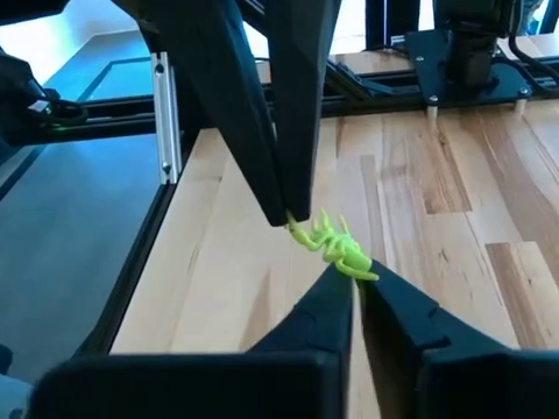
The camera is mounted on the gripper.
Please tell me the depth of the surface at (211,134) as seen from the camera. Round it. approx. 52 centimetres
Can you tell how far the surface at (207,68) is from the camera? Round it. approx. 9 centimetres
If you measured straight from the surface at (395,47) to the surface at (207,68) with a ruler, what would you get? Round it. approx. 58 centimetres
Depth estimate for the surface at (474,87), please. Round it. approx. 44 centimetres
What's the distance from my viewpoint to the surface at (72,215)? Round it. approx. 179 centimetres
I want to know how far the surface at (331,167) is from the camera. Round it. approx. 43 centimetres
How far is the surface at (474,87) to the surface at (211,134)? Round it. approx. 34 centimetres
